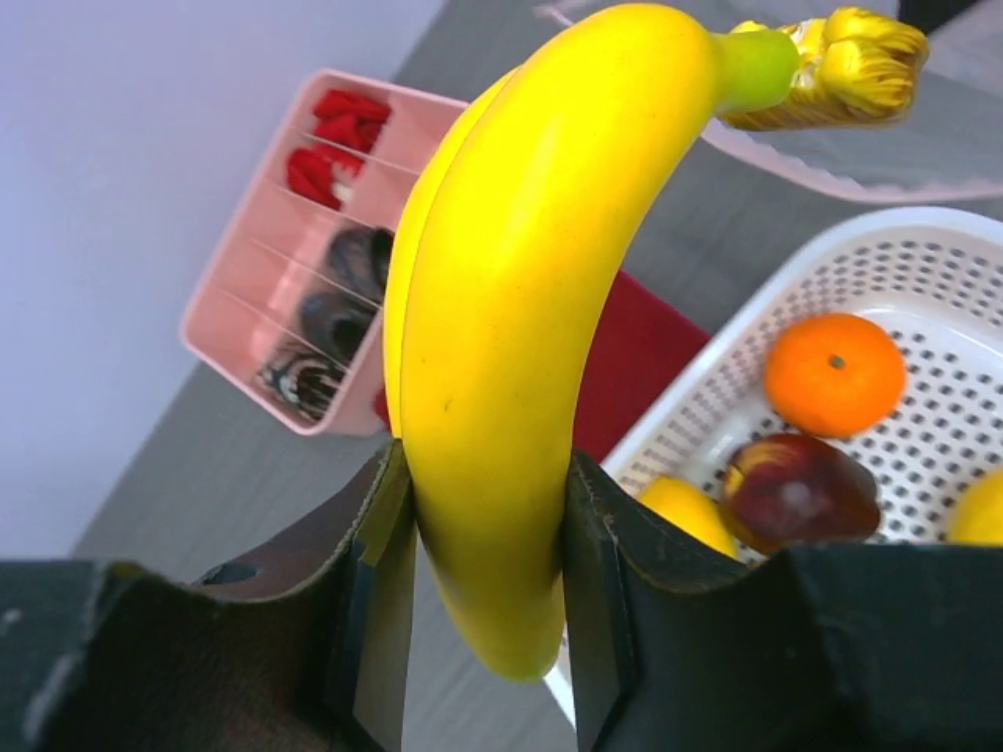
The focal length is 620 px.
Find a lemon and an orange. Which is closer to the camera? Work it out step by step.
Lemon: pixel (674, 500), depth ~ 38.2 cm
Orange: pixel (834, 367), depth ~ 34.3 cm
Comparison: 34.3 < 38.2
Closer: orange
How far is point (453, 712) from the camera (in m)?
0.478
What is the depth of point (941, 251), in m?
0.335
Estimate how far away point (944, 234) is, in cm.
32.5
